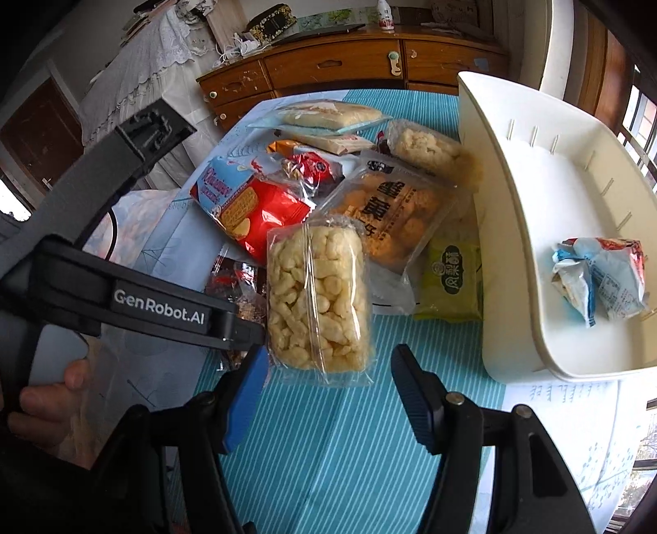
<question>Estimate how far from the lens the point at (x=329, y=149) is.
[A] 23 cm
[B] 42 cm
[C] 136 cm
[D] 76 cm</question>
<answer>A</answer>
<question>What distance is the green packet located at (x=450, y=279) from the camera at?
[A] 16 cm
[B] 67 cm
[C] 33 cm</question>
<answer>A</answer>
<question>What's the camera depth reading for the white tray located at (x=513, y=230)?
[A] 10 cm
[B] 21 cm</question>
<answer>A</answer>
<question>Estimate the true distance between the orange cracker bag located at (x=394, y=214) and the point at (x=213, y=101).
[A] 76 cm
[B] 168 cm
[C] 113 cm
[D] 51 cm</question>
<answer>C</answer>
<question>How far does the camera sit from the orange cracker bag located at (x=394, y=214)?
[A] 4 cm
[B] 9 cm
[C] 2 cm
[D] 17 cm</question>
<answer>D</answer>
